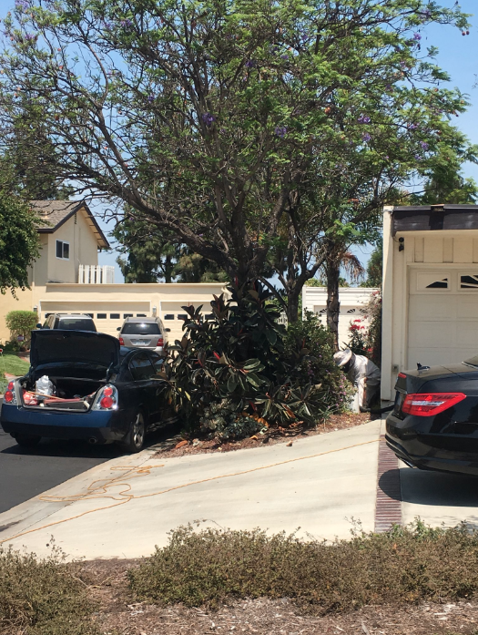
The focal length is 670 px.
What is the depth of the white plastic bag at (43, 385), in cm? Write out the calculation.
Edge pixels: (45, 375), (45, 395)
Real size ≈ 29.5 cm
Size in the image = 395 - 375 = 20 px
Distance from the camera = focal length * real size / size in the image = 670 * 29.5 / 20 = 988.2 cm
